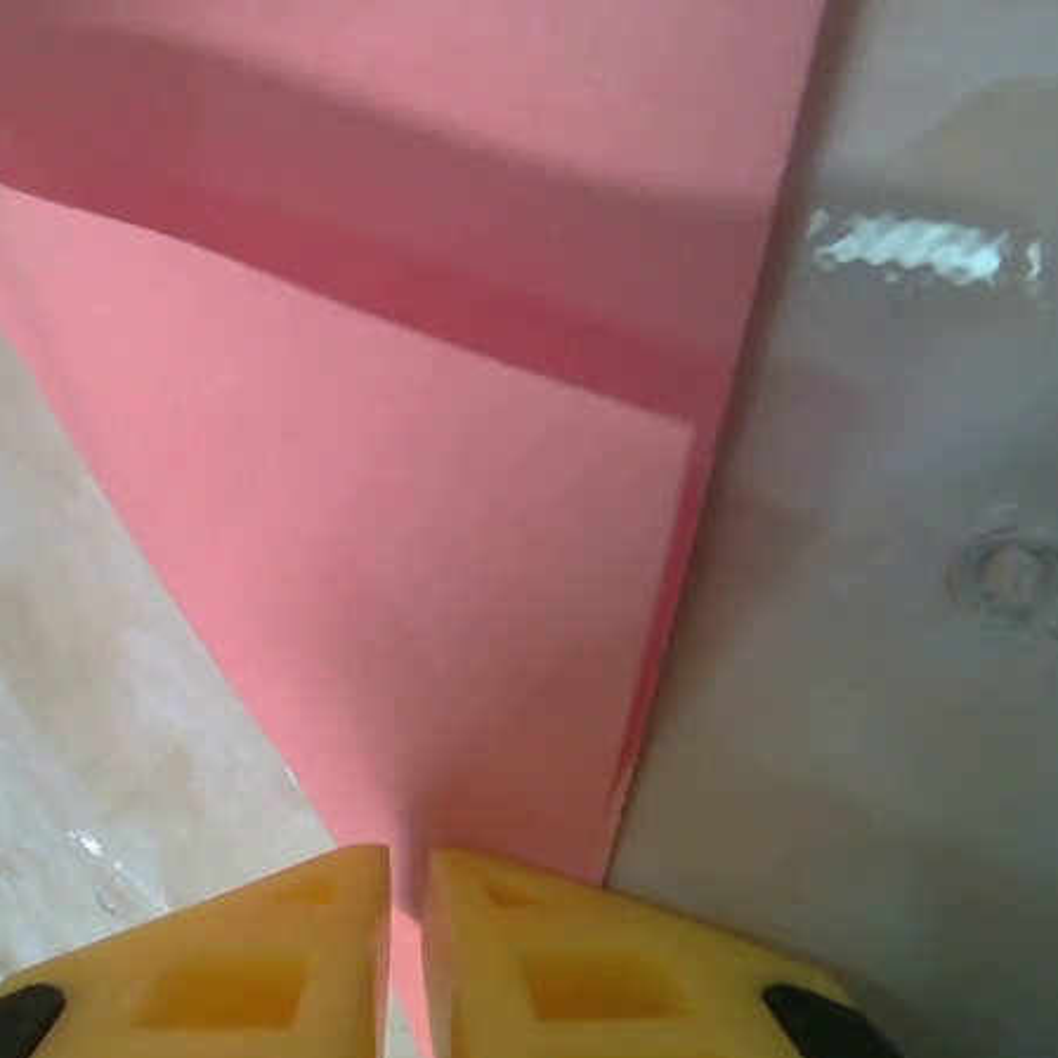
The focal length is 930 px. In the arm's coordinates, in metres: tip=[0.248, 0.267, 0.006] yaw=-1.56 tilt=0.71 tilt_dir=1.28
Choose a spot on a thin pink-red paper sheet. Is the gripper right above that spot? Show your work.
Thin pink-red paper sheet: pixel (362, 256)
Going straight down, the gripper lands at: (420, 887)
Gap right in the picture ≈ -0.003 m
Gap up in the picture ≈ 0.061 m
Picture right, in the arm's axes = (cos(yaw), sin(yaw)) = (cos(-1.56), sin(-1.56)) = (0.011, -1.000)
Picture up, in the arm's axes = (-sin(yaw), cos(yaw)) = (1.000, 0.011)
Move = gap right × picture right + gap up × picture up = -0.003 × (0.011, -1.000) + 0.061 × (1.000, 0.011) = (0.061, 0.004) m
Target = tip + move = (0.248, 0.267) + (0.061, 0.004) = (0.309, 0.271) m
Length of the move = √(0.061² + 0.004²) = 0.061 m
Lined up (within 0.02 m)? 0.061 ≥ 0.02, so no
